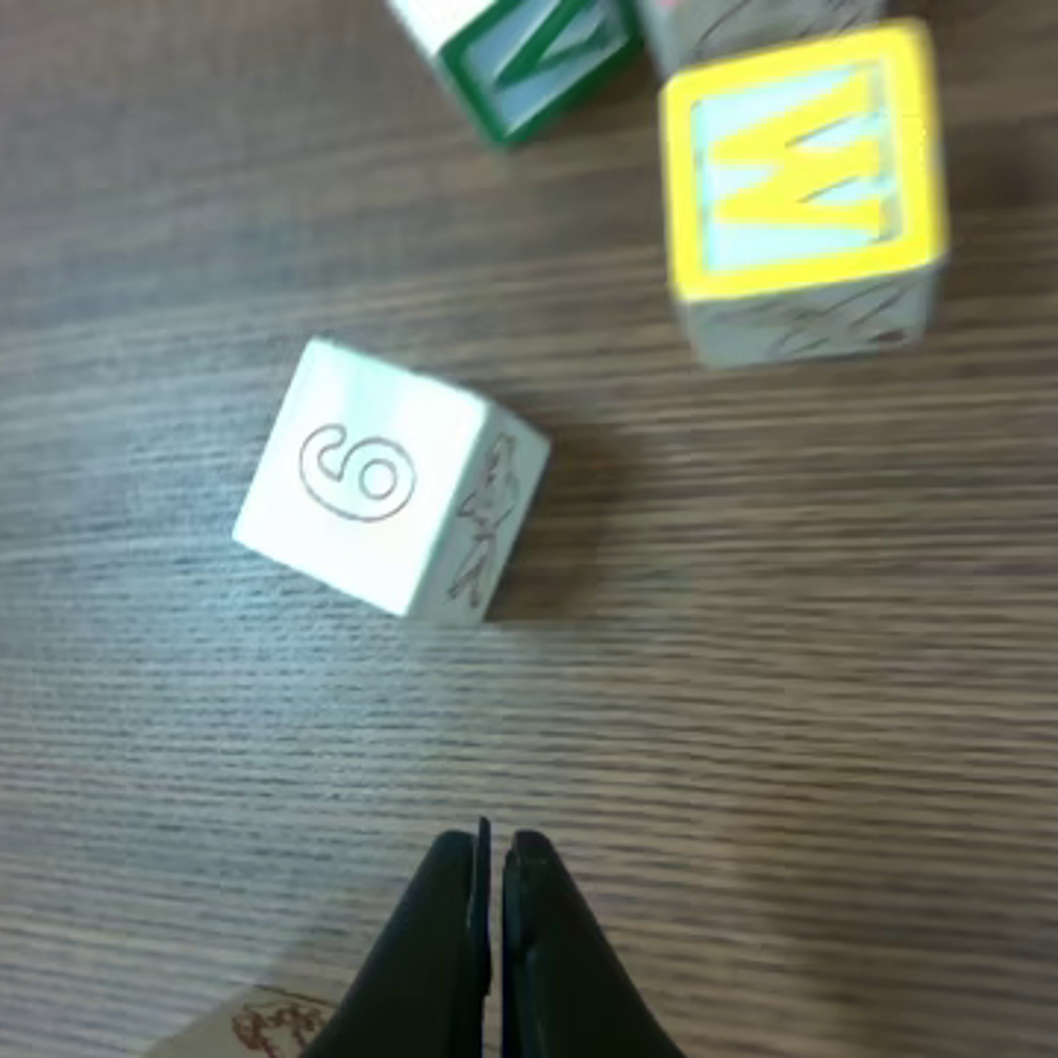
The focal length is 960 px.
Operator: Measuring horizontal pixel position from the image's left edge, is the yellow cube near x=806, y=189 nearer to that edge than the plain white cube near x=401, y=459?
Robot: No.
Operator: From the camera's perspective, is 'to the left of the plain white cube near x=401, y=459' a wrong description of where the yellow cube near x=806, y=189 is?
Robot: Yes.
